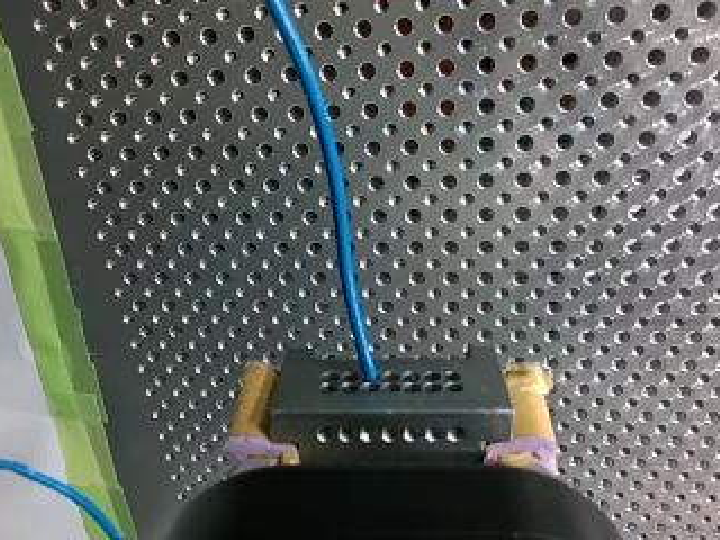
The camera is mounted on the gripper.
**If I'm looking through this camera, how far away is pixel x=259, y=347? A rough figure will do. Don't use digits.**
forty-four centimetres

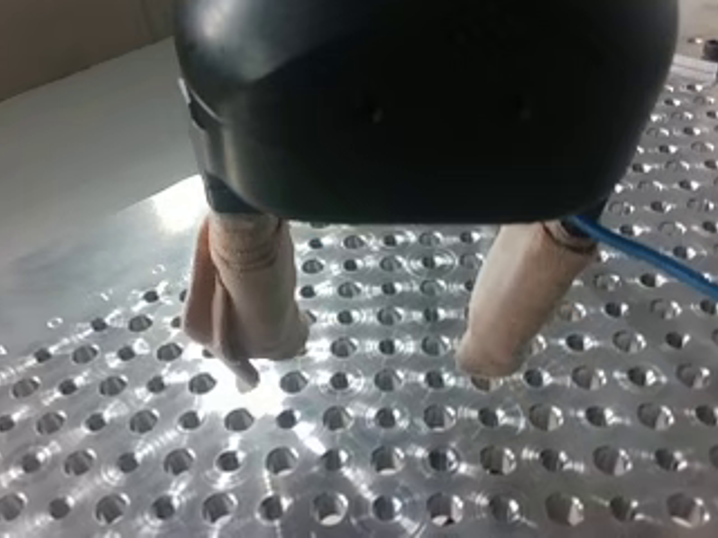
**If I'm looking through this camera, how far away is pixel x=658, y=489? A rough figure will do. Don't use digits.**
seventeen centimetres

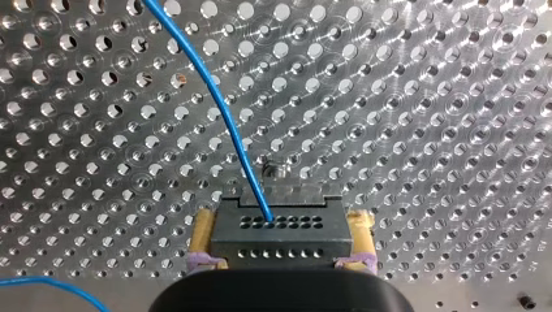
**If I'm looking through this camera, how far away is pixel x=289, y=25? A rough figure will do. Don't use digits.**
twenty-two centimetres

